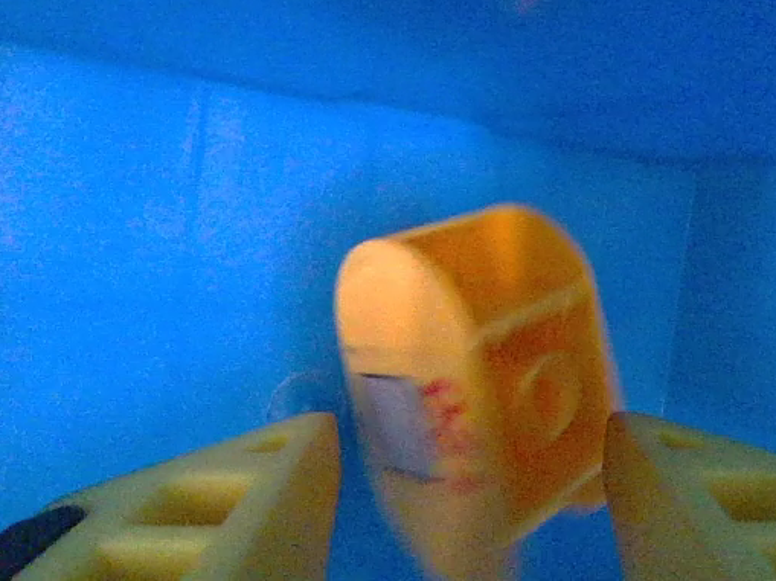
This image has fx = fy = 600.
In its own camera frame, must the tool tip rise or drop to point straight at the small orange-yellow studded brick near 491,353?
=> up
